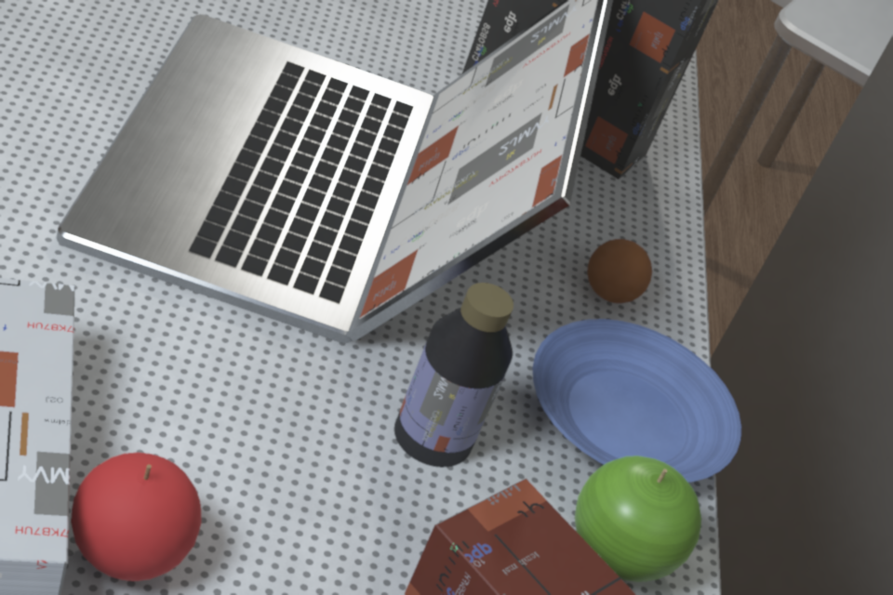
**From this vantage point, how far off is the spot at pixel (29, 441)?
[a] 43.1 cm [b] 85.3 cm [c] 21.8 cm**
b

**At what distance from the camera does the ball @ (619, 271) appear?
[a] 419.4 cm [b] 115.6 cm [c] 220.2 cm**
b

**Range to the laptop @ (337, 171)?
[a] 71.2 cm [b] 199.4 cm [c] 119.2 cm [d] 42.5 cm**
c

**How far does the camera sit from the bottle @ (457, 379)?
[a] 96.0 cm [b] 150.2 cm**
a

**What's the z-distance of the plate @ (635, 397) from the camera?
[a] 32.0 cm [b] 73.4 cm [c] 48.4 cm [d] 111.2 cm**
d

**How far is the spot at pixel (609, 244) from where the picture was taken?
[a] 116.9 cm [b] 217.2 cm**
a

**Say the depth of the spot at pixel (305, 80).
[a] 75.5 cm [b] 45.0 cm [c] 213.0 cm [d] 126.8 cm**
d

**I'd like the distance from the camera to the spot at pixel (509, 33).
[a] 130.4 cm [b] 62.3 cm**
a

